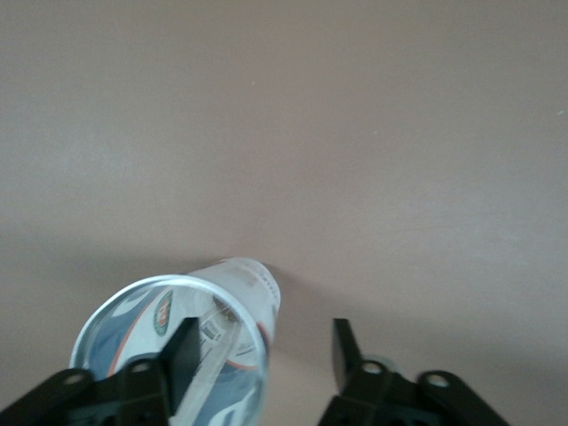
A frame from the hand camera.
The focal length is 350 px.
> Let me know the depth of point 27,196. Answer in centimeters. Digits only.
34.6
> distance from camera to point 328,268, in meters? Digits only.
0.338
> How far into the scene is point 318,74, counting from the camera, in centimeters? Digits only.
35.0
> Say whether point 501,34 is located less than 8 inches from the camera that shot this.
no
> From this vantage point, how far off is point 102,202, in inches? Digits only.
13.6
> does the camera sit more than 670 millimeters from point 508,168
no
